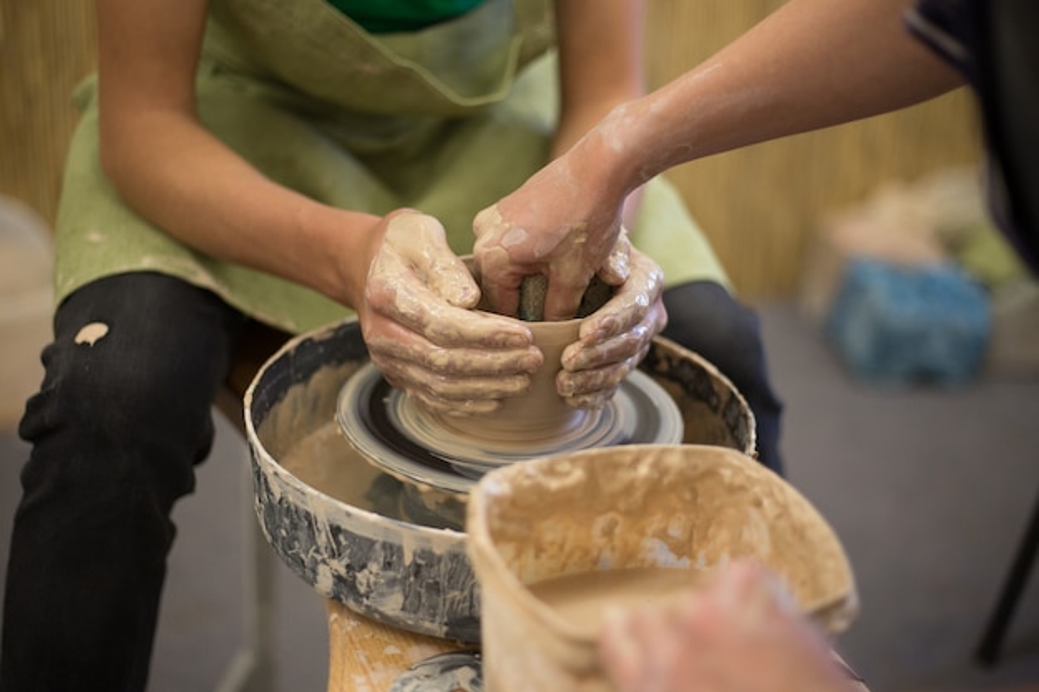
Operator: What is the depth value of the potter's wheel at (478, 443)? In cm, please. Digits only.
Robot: 128.3
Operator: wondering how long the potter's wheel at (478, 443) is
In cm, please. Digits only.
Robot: 25.5
